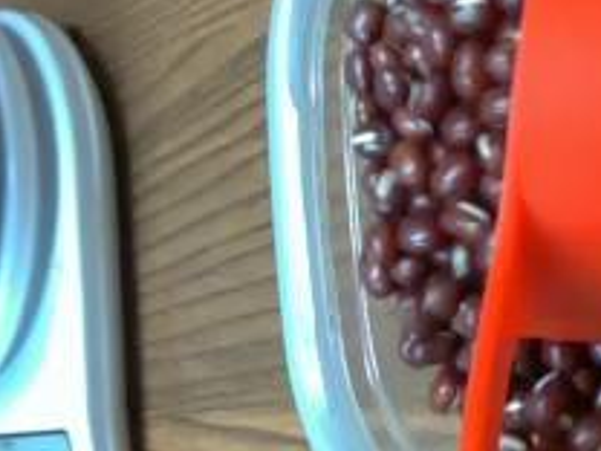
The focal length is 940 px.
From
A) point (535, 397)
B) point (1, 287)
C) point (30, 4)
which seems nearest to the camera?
point (535, 397)

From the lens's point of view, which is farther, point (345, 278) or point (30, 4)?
point (30, 4)

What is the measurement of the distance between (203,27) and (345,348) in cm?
19.4

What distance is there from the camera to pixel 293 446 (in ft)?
0.880

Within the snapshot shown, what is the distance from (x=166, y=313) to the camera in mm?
326

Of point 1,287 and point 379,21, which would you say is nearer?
point 379,21

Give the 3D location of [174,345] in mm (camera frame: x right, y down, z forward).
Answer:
(-39, 39, 320)

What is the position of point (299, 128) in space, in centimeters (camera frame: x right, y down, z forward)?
(0.0, -1.5, 15.0)

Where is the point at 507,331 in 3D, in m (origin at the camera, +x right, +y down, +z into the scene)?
(0.021, 0.011, 0.093)

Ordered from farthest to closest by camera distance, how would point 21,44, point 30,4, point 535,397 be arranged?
point 30,4 → point 21,44 → point 535,397

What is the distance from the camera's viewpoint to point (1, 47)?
0.350m

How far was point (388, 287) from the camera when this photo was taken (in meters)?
0.142

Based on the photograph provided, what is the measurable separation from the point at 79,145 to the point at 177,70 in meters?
0.042

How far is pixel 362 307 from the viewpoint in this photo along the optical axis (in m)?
0.147

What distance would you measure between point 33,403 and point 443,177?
251mm

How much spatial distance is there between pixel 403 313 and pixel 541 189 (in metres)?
0.050

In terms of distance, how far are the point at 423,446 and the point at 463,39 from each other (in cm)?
6.0

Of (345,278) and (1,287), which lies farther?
(1,287)

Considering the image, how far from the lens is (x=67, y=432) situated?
12.91 inches

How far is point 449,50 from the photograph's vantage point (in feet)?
0.432

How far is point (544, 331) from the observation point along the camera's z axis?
0.110m

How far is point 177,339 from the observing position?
318mm

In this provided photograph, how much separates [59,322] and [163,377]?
39 mm
